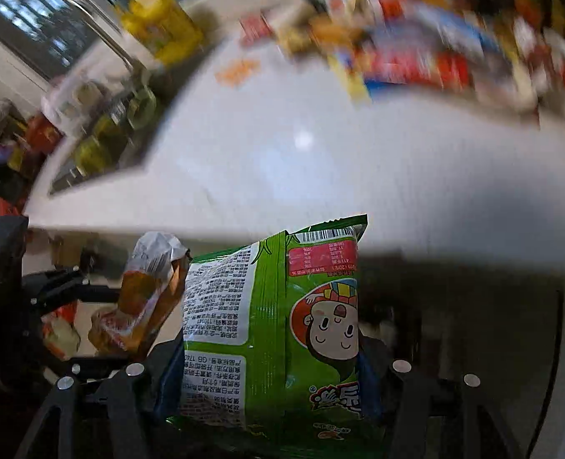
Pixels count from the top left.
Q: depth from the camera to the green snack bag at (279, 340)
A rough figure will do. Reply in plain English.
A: The distance from the camera to the green snack bag at (279, 340) is 9 centimeters.
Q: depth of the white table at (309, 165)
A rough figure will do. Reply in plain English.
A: The distance from the camera to the white table at (309, 165) is 22 centimeters.
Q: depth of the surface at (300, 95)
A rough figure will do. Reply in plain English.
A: The distance from the camera to the surface at (300, 95) is 26 centimeters.
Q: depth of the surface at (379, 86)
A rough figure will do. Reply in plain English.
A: The distance from the camera to the surface at (379, 86) is 23 centimeters.
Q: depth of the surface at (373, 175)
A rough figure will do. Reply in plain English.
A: The distance from the camera to the surface at (373, 175) is 19 centimeters.
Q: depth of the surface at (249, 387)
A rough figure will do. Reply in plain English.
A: The distance from the camera to the surface at (249, 387) is 8 centimeters.
